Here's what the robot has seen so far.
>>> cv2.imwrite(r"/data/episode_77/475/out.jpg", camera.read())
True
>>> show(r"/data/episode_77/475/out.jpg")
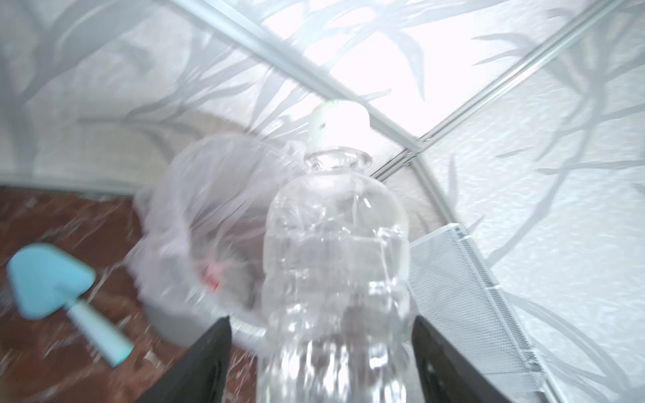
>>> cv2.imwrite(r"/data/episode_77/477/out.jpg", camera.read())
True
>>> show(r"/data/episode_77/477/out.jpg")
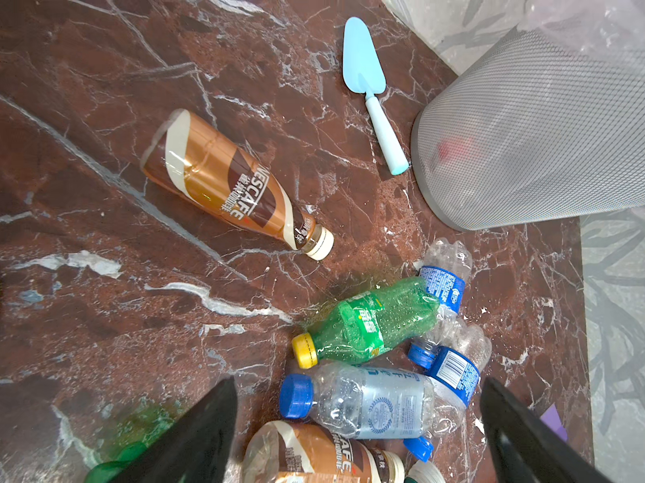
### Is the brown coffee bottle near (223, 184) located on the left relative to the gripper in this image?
Yes

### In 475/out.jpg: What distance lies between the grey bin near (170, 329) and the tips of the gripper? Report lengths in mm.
The gap is 418 mm.

